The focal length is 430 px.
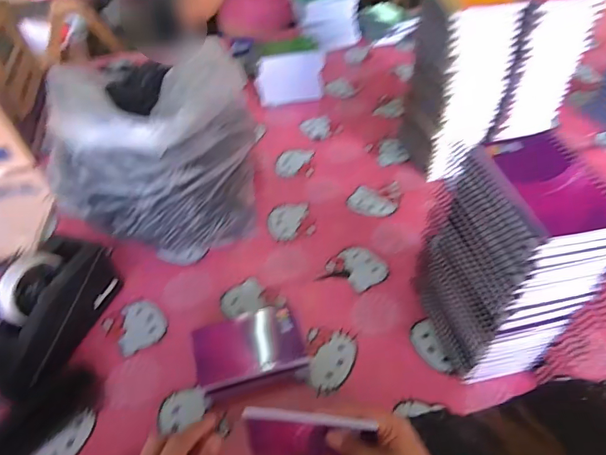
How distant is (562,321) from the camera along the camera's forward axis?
1.409ft

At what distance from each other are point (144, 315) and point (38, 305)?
0.129 meters

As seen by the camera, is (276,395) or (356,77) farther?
(356,77)

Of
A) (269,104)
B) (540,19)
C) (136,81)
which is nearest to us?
(540,19)

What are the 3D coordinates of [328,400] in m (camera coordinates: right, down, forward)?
(0.030, 0.206, 0.499)

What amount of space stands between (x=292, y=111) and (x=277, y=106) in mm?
36

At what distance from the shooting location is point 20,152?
79.9cm

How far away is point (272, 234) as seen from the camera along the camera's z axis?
676mm

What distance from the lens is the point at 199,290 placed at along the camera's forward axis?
61.1 cm

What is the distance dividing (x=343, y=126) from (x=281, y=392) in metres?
0.570

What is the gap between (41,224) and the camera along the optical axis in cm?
71.1

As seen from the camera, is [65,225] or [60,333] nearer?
[60,333]

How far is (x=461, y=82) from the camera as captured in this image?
62.7 cm

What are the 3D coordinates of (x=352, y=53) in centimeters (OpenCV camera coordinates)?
(13.0, -45.2, 114.2)

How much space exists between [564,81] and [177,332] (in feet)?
2.186

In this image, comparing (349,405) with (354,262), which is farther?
(354,262)

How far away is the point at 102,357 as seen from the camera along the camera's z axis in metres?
0.543

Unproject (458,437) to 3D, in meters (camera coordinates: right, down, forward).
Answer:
(0.169, 0.227, 0.452)

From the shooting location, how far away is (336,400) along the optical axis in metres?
0.498

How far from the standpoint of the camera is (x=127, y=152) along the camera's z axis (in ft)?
1.807

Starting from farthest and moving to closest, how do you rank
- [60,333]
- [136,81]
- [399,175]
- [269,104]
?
1. [269,104]
2. [399,175]
3. [136,81]
4. [60,333]

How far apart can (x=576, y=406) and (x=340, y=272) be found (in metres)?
0.325

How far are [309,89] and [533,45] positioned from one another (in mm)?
455
